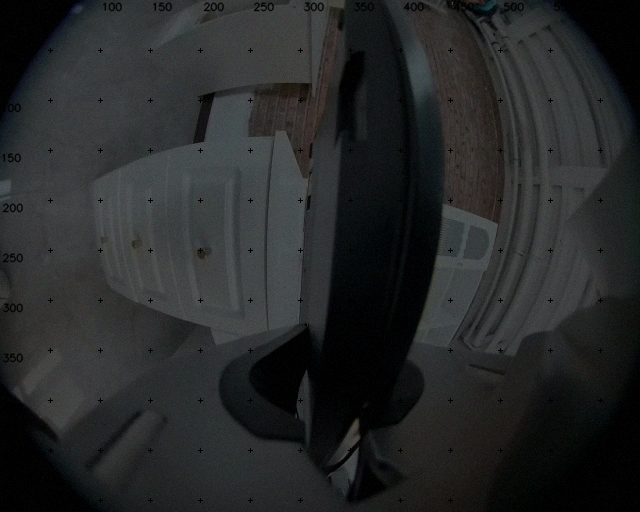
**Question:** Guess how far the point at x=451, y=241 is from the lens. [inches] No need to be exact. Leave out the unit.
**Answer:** 24

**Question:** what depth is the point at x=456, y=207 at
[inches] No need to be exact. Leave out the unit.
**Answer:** 35

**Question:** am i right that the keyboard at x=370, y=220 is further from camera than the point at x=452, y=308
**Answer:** No

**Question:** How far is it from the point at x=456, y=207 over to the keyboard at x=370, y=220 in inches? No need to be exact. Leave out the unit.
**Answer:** 53

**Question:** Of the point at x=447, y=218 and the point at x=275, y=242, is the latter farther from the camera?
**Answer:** No

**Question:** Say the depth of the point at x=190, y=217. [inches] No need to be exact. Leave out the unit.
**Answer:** 9

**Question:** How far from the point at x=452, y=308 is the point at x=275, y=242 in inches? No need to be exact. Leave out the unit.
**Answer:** 51

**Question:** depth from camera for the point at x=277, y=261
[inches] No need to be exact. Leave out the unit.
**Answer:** 11

